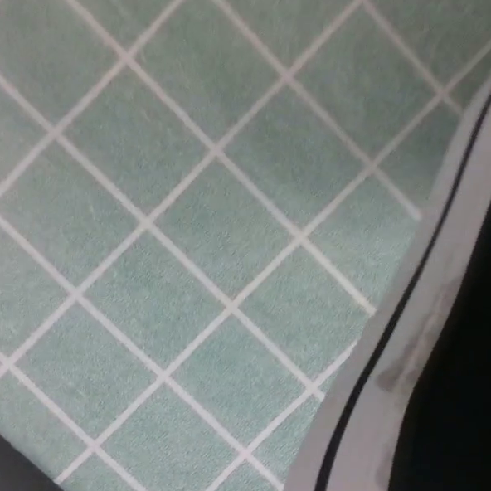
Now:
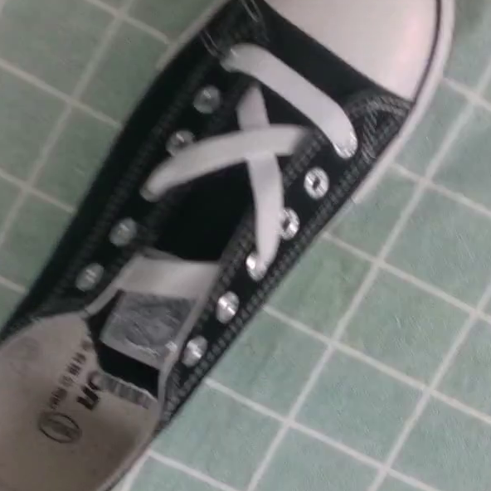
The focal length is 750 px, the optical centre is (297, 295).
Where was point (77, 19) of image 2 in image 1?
out of view
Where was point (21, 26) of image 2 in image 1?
out of view
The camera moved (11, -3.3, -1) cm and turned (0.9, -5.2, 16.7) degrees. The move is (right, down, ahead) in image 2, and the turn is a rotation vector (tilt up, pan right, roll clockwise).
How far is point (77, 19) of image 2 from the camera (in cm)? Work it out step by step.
Match in image 1: out of view, so can't triangulate
Depth by eye ≈ 31.0 cm
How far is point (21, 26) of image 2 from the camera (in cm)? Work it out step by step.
Match in image 1: out of view, so can't triangulate
Depth by eye ≈ 31.0 cm
